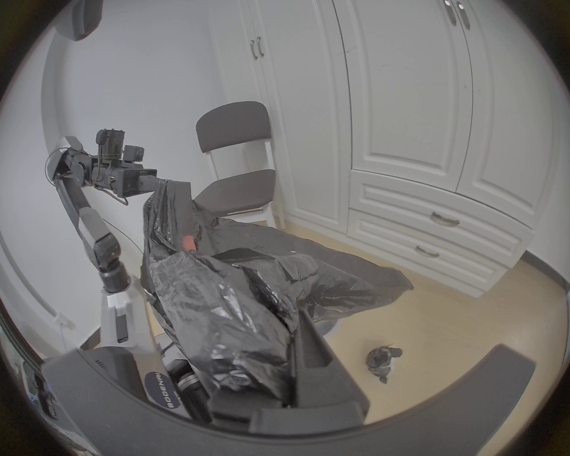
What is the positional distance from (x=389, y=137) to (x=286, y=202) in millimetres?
708

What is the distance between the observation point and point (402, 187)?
463 millimetres

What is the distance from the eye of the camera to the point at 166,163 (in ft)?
2.625

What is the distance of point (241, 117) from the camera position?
626 millimetres

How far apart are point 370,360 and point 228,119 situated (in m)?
1.080

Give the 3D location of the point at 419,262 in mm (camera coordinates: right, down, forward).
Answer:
(627, 159, 567)

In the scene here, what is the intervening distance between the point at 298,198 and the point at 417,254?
692mm

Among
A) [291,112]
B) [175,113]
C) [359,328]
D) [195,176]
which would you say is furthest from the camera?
[195,176]

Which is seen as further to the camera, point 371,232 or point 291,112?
point 371,232

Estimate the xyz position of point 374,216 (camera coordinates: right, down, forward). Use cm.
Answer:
(39.8, -5.4, 62.3)

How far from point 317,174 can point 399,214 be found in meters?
0.410

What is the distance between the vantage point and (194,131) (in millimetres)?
805

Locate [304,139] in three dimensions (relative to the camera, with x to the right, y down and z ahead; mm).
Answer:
(89, -408, 639)

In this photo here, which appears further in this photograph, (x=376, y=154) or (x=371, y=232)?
(x=371, y=232)

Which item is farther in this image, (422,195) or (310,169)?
(310,169)

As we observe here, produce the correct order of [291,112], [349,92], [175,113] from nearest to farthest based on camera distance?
1. [349,92]
2. [291,112]
3. [175,113]

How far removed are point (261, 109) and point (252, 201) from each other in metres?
0.484

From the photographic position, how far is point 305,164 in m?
0.724

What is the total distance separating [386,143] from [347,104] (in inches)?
7.68

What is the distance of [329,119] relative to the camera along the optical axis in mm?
508

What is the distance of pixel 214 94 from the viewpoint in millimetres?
741

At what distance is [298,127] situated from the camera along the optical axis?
619 mm

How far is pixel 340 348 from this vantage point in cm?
46.0
